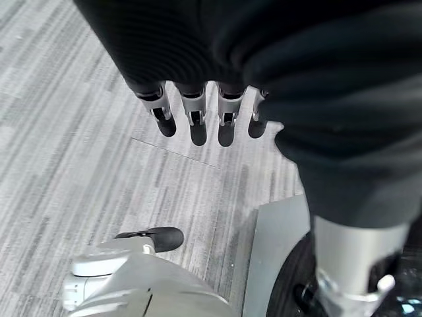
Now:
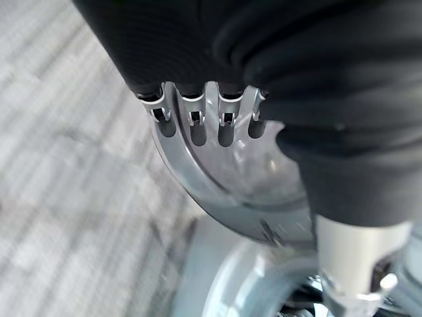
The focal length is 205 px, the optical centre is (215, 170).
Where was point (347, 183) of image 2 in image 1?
on the gripper
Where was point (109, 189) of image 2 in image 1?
[176, 184]
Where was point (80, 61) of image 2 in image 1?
hidden
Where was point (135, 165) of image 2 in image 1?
[196, 161]
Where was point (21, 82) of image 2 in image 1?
[98, 97]
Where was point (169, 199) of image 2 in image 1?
[228, 191]
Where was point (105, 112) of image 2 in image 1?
hidden
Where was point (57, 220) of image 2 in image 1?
[139, 213]
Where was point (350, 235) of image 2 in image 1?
on the gripper
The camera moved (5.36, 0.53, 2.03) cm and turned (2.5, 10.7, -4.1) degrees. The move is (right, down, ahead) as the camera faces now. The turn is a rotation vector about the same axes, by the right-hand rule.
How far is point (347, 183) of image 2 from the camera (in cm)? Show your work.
Match in image 1: it moves with the camera, so can't triangulate
Depth ≈ 5.8 cm
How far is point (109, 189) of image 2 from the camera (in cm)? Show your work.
Match in image 1: (176, 184)
Lens distortion: small
Without the rotation = (176, 184) rotated by (-2.5, -10.7, 4.1) degrees = (133, 190)
Shift in x = 133 − 109 = 24 px
Pixels from centre = 133 − 215 = -82 px
Depth = (focal length × move right − pixels from centre × move ahead) / shift = (205 × 5.36 − (-82) × 2.03) / 24 = (1098.8 − (-166.46)) / 24 = 1265.26 / 24 = 52.7 cm
